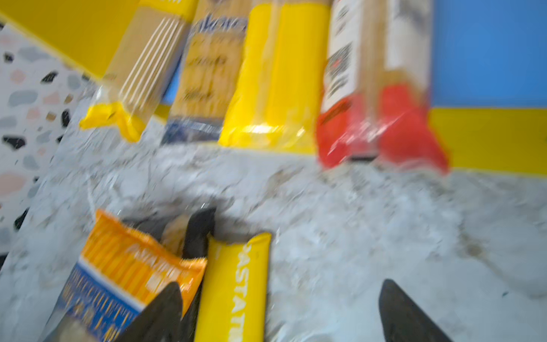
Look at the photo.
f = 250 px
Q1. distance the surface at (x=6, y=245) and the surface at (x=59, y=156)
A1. 0.227 meters

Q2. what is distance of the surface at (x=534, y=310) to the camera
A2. 0.227 meters

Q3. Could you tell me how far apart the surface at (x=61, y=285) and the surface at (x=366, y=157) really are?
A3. 0.580 meters

